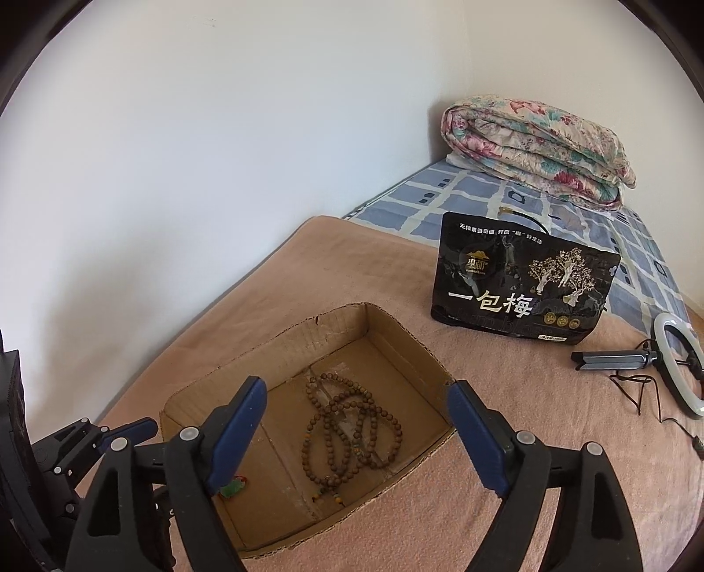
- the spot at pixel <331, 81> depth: 40.8 cm.
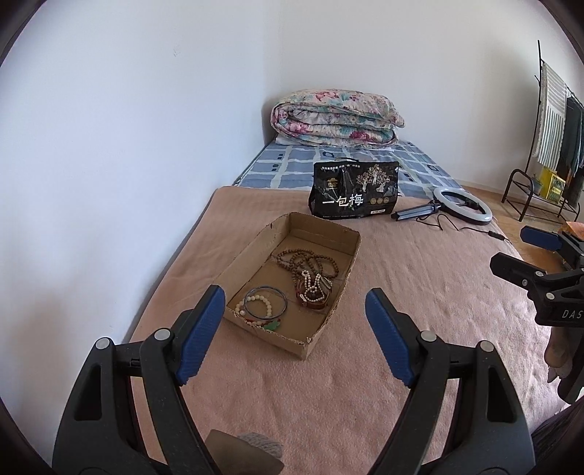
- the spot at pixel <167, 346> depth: 6.6 cm.
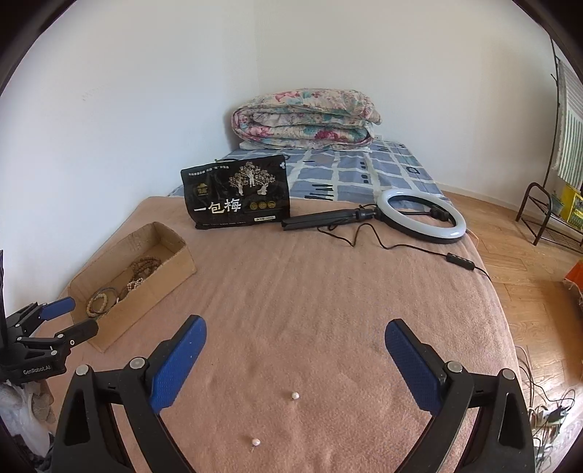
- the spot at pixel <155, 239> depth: 44.6 cm.
